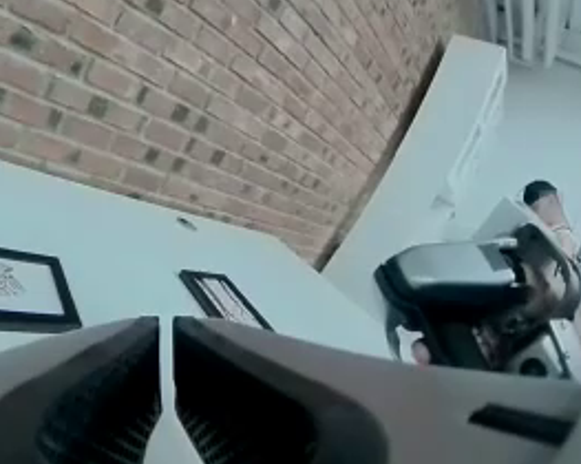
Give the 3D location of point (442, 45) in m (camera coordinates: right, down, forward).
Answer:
(0.857, -0.908, 1.641)

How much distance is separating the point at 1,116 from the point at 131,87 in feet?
0.879

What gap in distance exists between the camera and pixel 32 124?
0.459 metres

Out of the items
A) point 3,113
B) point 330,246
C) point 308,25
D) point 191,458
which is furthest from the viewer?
point 330,246

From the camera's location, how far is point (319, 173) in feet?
4.320

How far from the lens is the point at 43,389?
56 millimetres

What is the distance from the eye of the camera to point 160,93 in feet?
2.069

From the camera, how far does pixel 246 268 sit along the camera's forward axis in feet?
2.644

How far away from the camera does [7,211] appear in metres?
0.360

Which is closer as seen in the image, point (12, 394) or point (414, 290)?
point (12, 394)

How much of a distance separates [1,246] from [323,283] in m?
0.896

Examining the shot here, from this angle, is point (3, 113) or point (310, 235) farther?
point (310, 235)

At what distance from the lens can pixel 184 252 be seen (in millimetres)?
654

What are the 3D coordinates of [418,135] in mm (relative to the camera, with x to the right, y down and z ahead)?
(606, -416, 1571)

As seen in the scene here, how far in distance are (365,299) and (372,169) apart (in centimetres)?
59.8

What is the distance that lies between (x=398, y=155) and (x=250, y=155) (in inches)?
35.55

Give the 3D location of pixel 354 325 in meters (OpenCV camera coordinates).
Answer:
(0.167, 0.239, 0.913)

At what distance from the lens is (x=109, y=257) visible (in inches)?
18.19

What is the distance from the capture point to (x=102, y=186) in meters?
0.655

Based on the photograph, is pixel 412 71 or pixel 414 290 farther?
pixel 412 71

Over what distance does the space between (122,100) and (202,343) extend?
0.638 metres

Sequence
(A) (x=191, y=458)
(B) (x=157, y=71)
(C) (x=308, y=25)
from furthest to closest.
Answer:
1. (C) (x=308, y=25)
2. (B) (x=157, y=71)
3. (A) (x=191, y=458)

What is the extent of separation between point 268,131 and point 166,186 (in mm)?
352
